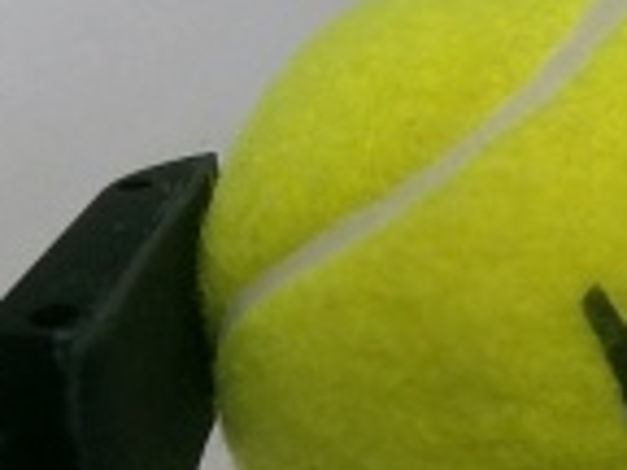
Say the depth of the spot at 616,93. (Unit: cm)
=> approximately 7.5 centimeters
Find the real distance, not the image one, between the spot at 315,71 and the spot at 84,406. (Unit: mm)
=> approximately 35 millimeters
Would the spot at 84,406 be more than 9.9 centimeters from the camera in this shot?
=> no
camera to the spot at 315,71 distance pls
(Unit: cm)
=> approximately 8.8 centimeters
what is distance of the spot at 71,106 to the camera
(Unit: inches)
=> approximately 8.6 inches
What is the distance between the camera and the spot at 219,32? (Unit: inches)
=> approximately 9.2 inches
